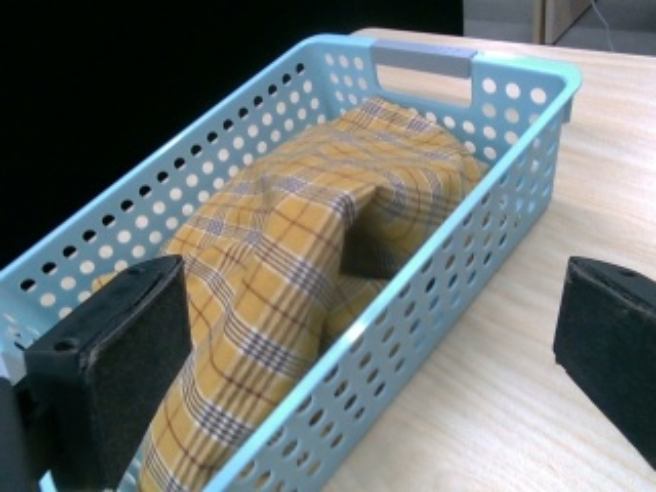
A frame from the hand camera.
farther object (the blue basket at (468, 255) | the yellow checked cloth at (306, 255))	the blue basket
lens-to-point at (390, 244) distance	20.7 centimeters
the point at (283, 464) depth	17.3 centimeters
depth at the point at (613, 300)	7.7 centimeters
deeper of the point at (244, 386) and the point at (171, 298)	the point at (244, 386)
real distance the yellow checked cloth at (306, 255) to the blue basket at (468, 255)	9.0 centimeters
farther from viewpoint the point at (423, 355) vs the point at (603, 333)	the point at (423, 355)
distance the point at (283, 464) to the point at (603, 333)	13.4 centimeters
